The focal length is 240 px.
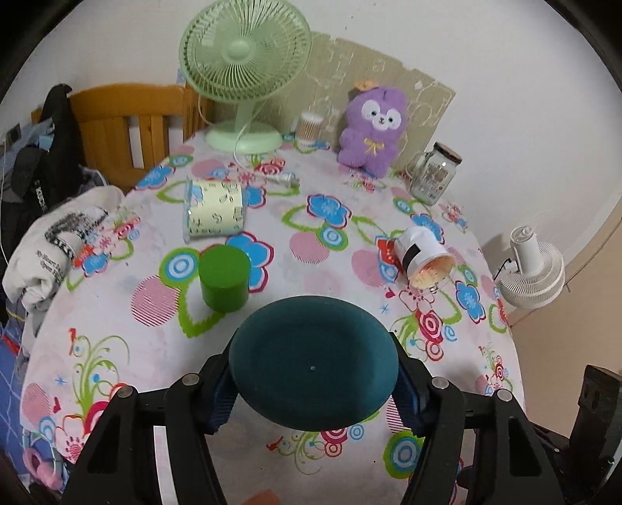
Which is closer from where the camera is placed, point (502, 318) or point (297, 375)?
point (297, 375)

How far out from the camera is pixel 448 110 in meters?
0.43

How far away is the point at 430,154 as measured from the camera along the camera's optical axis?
0.44m

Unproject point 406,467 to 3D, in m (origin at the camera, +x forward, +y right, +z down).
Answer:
(0.169, 0.095, 0.200)

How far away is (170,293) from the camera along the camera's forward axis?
0.722 ft

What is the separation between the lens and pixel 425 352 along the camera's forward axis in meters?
0.26

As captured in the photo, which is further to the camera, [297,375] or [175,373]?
[175,373]

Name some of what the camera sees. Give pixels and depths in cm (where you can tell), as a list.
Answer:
- dark teal cup [313,365]: 7.4 cm
- white cup [421,256]: 28.1 cm
- wooden chair [124,128]
- green cup [223,278]: 20.0 cm
- patterned paper cup [214,212]: 23.7 cm

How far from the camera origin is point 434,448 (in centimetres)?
4.3

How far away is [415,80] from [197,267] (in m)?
0.60

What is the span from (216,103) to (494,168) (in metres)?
0.81

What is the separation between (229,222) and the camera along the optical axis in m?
0.25

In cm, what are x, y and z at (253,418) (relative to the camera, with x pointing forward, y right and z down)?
(17.4, -5.2, 12.7)

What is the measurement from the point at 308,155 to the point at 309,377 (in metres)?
0.51

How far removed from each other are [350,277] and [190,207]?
0.21 m

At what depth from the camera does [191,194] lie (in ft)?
0.73

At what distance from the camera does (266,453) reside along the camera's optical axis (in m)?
0.16
